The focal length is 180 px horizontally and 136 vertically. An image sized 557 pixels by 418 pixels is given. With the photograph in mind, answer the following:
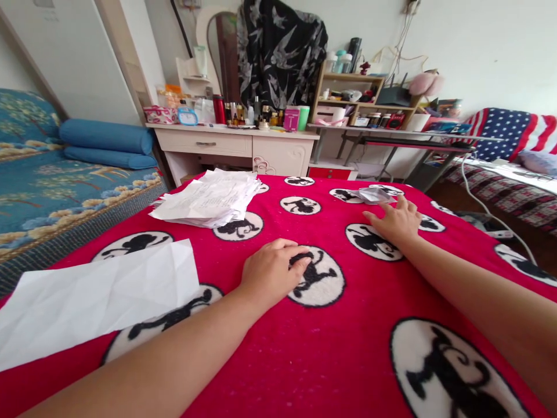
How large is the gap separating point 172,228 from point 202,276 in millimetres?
171

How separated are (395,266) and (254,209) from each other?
331 mm

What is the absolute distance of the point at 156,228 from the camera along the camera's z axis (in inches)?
14.67

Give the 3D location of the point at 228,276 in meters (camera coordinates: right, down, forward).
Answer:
(-0.074, 0.135, 0.270)

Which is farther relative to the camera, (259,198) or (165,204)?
(259,198)

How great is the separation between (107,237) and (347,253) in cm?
45.1

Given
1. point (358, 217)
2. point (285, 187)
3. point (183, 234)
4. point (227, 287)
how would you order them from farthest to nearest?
point (285, 187) > point (358, 217) > point (183, 234) > point (227, 287)

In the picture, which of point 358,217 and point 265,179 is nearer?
point 358,217

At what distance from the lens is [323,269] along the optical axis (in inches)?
11.40

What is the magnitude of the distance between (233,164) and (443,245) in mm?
1641

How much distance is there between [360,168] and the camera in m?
1.499

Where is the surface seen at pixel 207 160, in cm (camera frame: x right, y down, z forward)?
(-63.3, -57.4, 159.9)

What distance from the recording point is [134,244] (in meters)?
0.327

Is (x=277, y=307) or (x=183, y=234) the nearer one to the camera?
(x=277, y=307)

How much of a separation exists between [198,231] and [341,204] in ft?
1.226

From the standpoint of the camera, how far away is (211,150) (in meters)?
1.114

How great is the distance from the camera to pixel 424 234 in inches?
15.38

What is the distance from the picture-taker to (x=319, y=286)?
26.3 cm

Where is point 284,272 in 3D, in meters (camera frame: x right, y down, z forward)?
(0.008, 0.110, 0.235)

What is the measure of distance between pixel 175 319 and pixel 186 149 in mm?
1213

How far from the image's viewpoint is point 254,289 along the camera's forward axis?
210mm

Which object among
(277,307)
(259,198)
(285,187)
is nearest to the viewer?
(277,307)

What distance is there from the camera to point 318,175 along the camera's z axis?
1.167m
